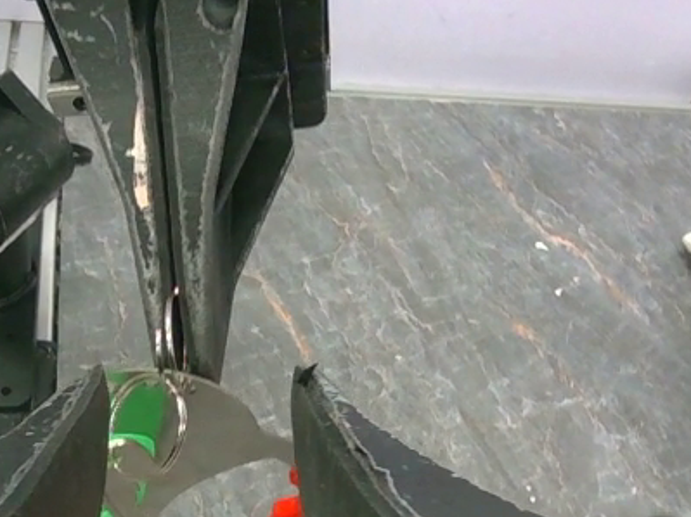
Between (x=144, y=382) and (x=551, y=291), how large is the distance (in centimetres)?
49.5

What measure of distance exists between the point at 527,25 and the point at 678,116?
177 mm

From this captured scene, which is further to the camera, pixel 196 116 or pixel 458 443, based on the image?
pixel 458 443

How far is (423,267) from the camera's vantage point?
1.938 feet

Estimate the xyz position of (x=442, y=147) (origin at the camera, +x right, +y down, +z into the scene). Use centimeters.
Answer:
(8.2, -9.7, 69.6)

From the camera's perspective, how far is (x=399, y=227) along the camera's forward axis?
61.3cm

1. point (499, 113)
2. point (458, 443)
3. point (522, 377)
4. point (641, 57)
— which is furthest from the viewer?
point (641, 57)

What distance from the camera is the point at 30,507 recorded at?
0.08 m

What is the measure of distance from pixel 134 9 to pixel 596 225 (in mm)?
587

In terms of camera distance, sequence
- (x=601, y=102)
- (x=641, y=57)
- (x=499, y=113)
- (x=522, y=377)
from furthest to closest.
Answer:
(x=641, y=57)
(x=601, y=102)
(x=499, y=113)
(x=522, y=377)

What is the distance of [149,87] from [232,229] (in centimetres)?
4.4

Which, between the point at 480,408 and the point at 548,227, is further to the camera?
the point at 548,227

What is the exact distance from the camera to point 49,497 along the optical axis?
7.8cm

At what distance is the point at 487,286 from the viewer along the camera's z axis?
0.59 m

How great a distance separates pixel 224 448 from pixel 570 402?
16.43 inches

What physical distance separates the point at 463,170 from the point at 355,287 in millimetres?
184

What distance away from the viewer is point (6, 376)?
41.9 cm

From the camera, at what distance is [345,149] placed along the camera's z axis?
2.162 ft

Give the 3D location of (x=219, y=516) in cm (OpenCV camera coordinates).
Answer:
(-7.2, 14.7, 41.3)

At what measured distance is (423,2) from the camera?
0.76m

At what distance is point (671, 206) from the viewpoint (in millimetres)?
723

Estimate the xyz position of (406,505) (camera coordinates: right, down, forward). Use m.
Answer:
(0.006, 0.027, 0.082)

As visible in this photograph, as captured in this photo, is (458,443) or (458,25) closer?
(458,443)
